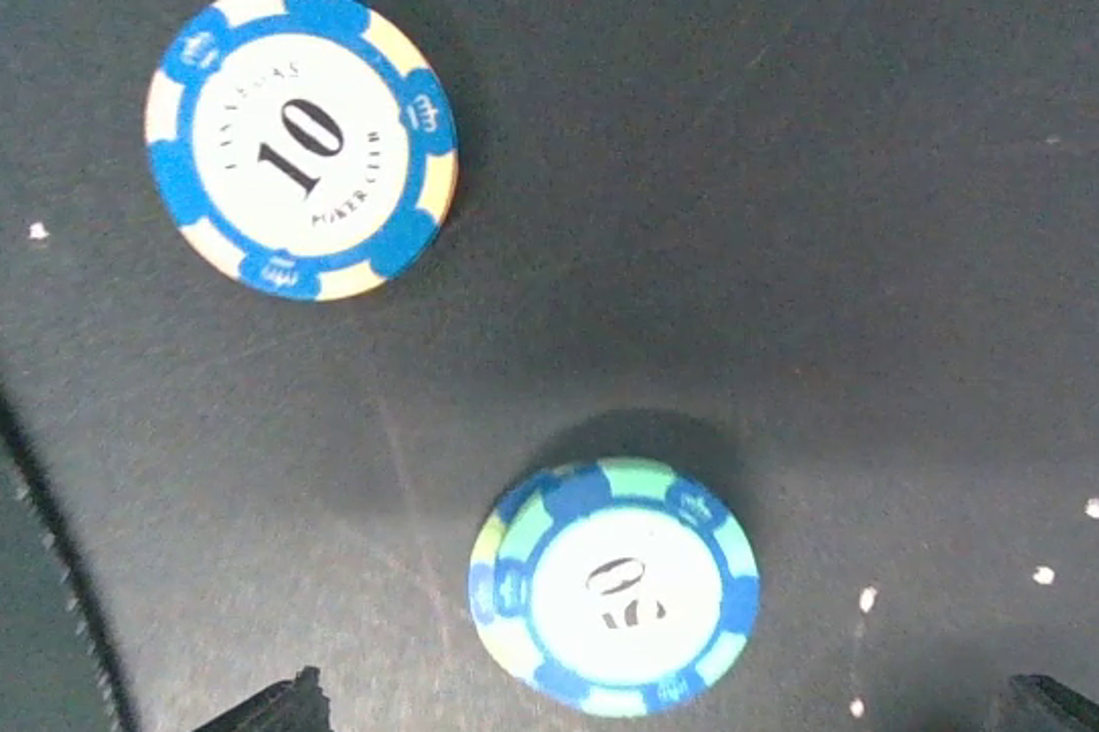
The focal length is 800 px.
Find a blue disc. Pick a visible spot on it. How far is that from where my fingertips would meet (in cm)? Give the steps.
Where the fingertips would meet: at (661, 720), depth ≈ 9.6 cm
Blue disc: at (303, 136), depth ≈ 10.4 cm
Ahead = object depth − fingertip depth = 10.4 − 9.6 = 0.8 cm
Right of the fingertips ≈ -4.7 cm
Down from the fingertips ≈ -7.4 cm
Total distance = √(ahead² + right² + down²) = √(0.8² + (-4.7)² + (-7.4)²) = 8.8 cm
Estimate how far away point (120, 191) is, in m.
0.110
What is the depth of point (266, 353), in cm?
11.6
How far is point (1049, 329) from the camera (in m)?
0.123
